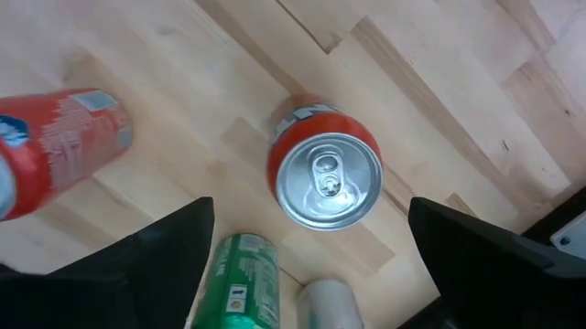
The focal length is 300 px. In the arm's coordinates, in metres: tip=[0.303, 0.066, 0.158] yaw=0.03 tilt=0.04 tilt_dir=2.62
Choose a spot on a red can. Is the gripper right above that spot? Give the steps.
Red can: pixel (325, 164)
Spot straight below the gripper: (315, 172)
Gap right in the picture ≈ 0.005 m
Gap up in the picture ≈ 0.004 m
Picture right, in the arm's axes = (cos(yaw), sin(yaw)) = (cos(0.03), sin(0.03)) = (1.000, 0.030)
Picture up, in the arm's axes = (-sin(yaw), cos(yaw)) = (-0.030, 1.000)
Move = gap right × picture right + gap up × picture up = 0.005 × (1.000, 0.030) + 0.004 × (-0.030, 1.000) = (0.005, 0.004) m
Target = tip + move = (0.303, 0.066) + (0.005, 0.004) = (0.308, 0.070) m
Length of the move = √(0.005² + 0.004²) = 0.006 m
Lined up (within 0.02 m)? 0.006 < 0.02, so yes
